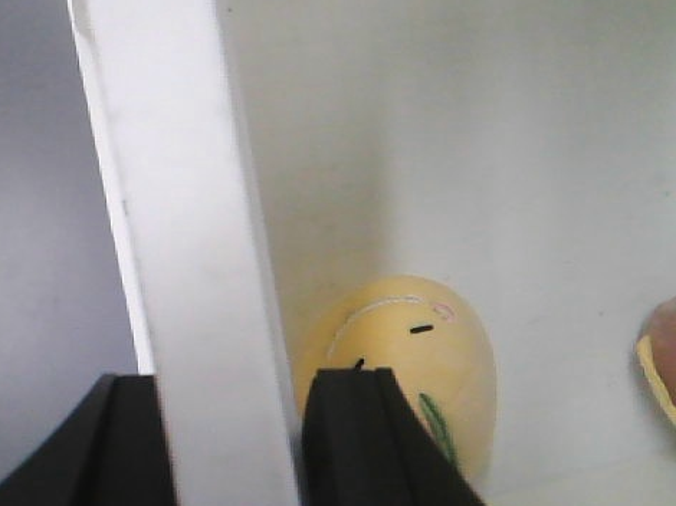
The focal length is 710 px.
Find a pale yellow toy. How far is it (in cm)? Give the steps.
Position in the image: (409, 325)
Edges: (315, 326), (495, 396)
Apparent size = √((495 - 315)² + (396 - 326)²) = 193 px
Physical size ≈ 7.5 cm
Distance from the camera = focal length · physical size / apparent size = 710 · 7.5 / 193 = 27.6 cm
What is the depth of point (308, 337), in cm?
28.8
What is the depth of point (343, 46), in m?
0.313
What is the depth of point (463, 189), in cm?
32.3
